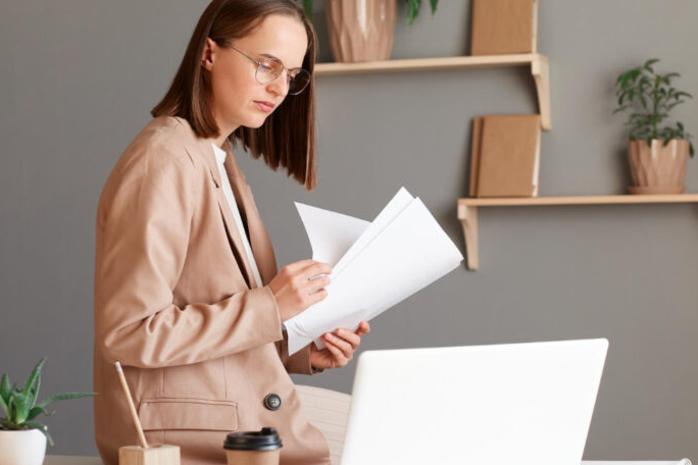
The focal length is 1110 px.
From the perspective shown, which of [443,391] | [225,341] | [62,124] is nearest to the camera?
[443,391]

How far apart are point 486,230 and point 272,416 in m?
1.80

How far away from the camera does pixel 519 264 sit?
336 centimetres

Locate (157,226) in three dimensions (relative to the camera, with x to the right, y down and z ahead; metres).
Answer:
(-0.27, -0.01, 1.57)

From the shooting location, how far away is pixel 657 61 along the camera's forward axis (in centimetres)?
320

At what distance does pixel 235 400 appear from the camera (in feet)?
5.43

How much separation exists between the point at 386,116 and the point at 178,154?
75.4 inches

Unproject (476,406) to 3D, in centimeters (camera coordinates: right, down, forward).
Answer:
(15, 20, 128)

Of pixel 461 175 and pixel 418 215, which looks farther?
pixel 461 175

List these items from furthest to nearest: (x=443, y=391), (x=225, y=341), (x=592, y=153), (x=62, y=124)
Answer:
(x=62, y=124) > (x=592, y=153) > (x=225, y=341) > (x=443, y=391)

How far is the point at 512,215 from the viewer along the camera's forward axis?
3366mm

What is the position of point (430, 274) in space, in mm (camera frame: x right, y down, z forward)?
(125, 65, 1706)

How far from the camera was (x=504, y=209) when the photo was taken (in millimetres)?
3374

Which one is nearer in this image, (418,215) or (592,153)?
(418,215)

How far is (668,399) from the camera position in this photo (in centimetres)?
324

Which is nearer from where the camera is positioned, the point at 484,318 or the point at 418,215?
the point at 418,215

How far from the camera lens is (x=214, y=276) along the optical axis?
1.68m

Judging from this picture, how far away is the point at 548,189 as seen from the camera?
332cm

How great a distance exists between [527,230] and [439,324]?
0.41 metres

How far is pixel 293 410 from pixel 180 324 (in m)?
0.27

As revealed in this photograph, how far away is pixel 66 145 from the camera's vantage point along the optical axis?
387cm

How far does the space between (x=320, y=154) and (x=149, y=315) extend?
2055mm

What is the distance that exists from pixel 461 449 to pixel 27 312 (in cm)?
290
